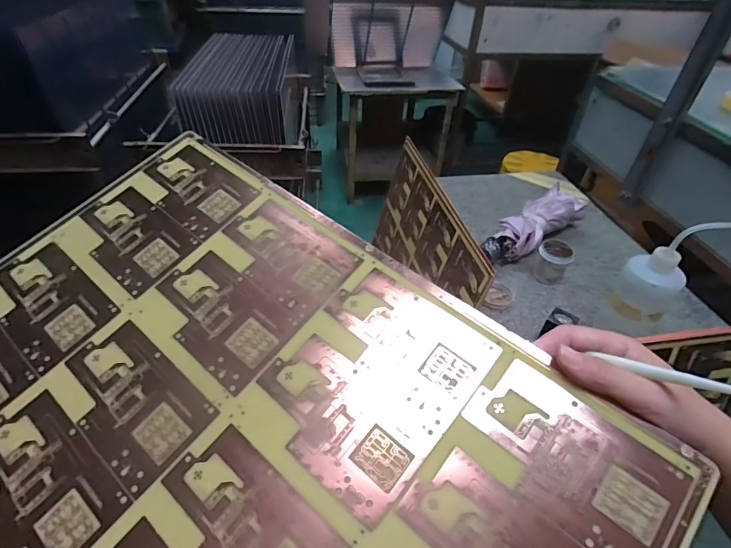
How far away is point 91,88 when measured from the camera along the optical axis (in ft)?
3.470

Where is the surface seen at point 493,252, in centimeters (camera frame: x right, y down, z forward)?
(22.9, -3.8, 75.5)

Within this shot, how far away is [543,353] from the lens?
0.919ft

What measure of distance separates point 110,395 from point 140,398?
0.023 meters

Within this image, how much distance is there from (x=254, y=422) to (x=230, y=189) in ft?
0.711

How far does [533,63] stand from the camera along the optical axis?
2.011 m

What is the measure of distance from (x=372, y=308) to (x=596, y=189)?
92.0 cm

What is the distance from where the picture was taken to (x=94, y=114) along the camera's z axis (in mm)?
1049

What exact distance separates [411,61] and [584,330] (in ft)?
5.469

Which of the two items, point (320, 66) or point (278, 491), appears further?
point (320, 66)

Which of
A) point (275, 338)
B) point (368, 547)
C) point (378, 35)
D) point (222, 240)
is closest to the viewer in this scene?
point (368, 547)

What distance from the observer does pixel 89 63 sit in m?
1.041

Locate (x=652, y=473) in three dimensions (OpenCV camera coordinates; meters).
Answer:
(0.164, 0.115, 0.242)

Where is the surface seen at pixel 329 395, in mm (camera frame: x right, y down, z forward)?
(-25, 83, 289)

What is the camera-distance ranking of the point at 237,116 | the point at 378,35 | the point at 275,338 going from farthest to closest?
the point at 378,35
the point at 237,116
the point at 275,338

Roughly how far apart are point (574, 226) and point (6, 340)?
3.025ft

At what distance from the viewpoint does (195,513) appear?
0.258 meters

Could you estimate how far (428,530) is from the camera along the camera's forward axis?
0.242 meters

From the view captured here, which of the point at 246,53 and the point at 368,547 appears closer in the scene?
the point at 368,547

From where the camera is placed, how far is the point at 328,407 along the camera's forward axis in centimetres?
28.4

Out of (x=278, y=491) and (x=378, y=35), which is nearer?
(x=278, y=491)

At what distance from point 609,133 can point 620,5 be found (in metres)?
0.934

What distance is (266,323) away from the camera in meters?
0.320
